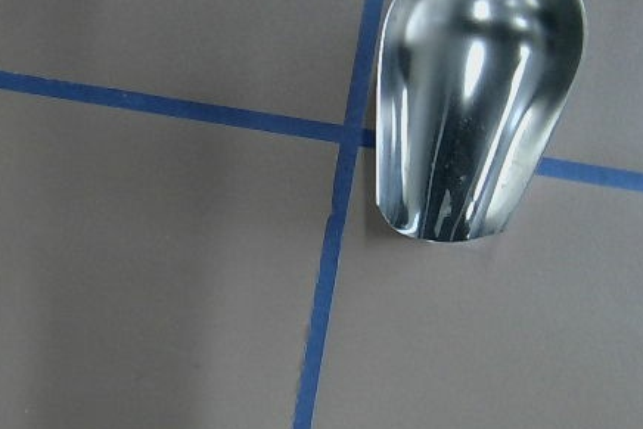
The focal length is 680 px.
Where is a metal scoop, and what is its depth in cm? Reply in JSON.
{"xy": [482, 27], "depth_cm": 33.3}
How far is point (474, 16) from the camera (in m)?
0.334
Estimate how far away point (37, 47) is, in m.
0.378
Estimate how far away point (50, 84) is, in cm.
37.8
